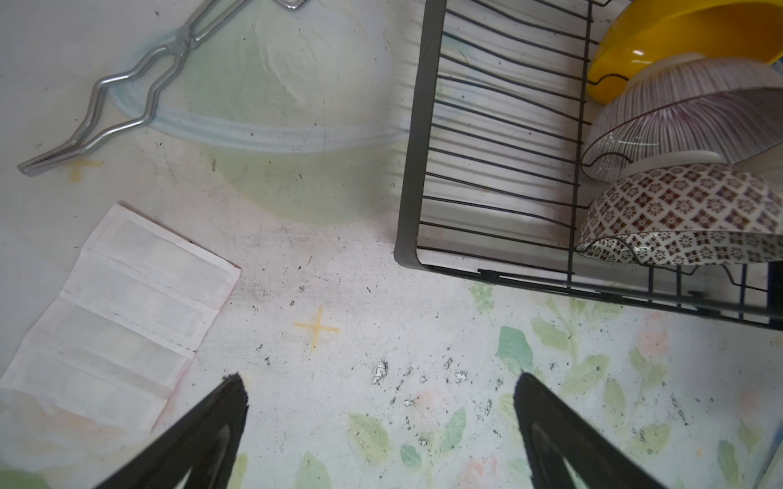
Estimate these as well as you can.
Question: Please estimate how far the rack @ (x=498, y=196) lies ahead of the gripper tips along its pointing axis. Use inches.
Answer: 6.7 in more.

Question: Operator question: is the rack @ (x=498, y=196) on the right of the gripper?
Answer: yes

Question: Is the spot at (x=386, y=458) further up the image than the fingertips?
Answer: No.

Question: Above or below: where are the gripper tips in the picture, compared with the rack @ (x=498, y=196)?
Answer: The gripper tips appear below the rack @ (x=498, y=196) in the picture.

